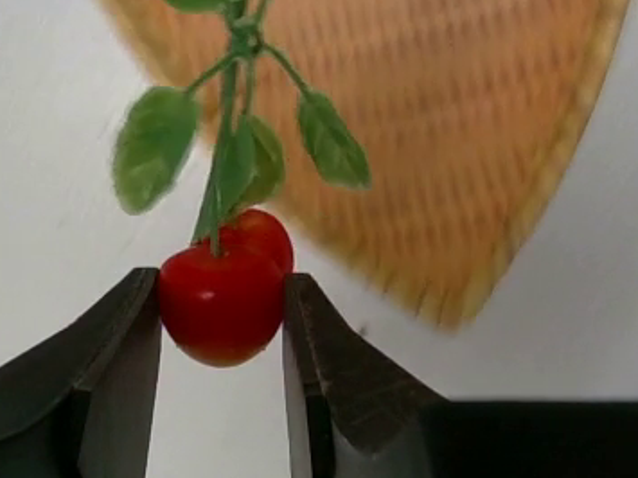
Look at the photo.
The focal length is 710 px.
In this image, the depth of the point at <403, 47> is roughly 30.2 cm.
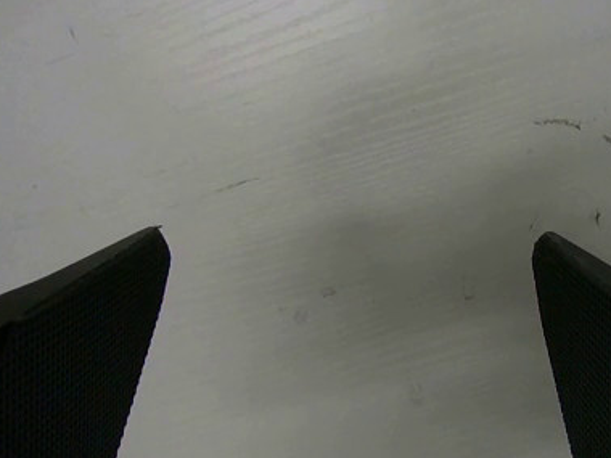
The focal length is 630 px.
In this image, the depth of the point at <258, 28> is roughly 21.0 cm.
